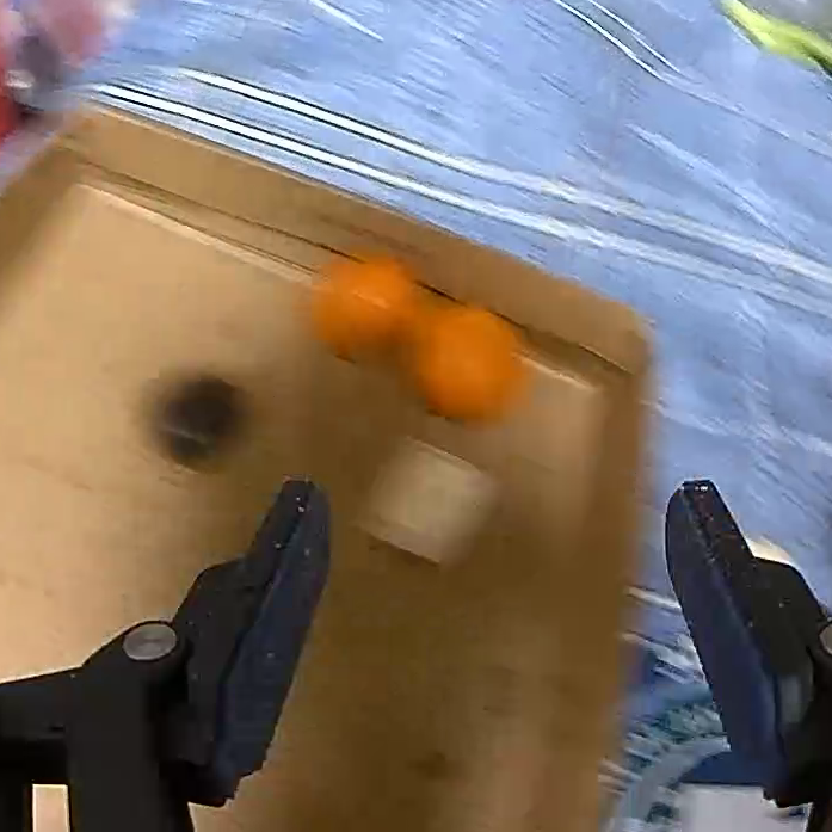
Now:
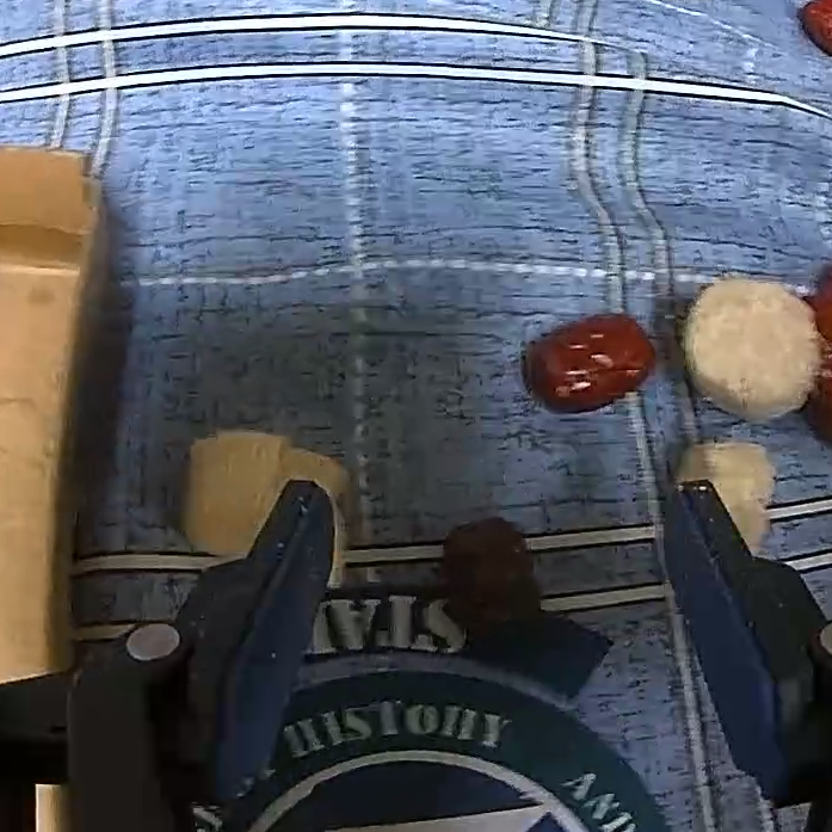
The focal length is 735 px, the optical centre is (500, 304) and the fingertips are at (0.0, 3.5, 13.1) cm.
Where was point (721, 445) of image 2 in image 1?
out of view
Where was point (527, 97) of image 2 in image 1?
out of view
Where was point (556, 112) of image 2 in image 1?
out of view
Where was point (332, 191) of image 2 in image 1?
[747, 375]
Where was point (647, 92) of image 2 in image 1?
out of view
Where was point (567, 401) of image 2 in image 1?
out of view
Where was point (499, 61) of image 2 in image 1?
out of view
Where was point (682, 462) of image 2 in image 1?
out of view
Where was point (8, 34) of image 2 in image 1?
[526, 167]
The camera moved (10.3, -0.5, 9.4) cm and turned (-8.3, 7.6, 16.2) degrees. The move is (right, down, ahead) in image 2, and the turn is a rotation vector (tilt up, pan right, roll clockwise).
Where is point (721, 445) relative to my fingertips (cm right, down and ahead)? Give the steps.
Match in image 1: out of view, so can't triangulate
Estimated depth ≈ 16.0 cm
Right of the camera ≈ 5.0 cm
Down from the camera ≈ 3.2 cm
Offset = (right, down, depth) − fingertips = (5.0, 3.2, 16.0) − (0.0, 3.5, 13.1) = (5.0, -0.3, 2.9) cm
Between the fingers? no
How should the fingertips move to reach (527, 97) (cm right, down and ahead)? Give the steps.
Match in image 1: out of view, so can't triangulate
Estimated depth ≈ 21.1 cm
Right of the camera ≈ 0.8 cm
Down from the camera ≈ -6.1 cm
Offset = (right, down, depth) − fingertips = (0.8, -6.1, 21.1) − (0.0, 3.5, 13.1) = (0.8, -9.6, 8.0) cm
Between the fingers? no
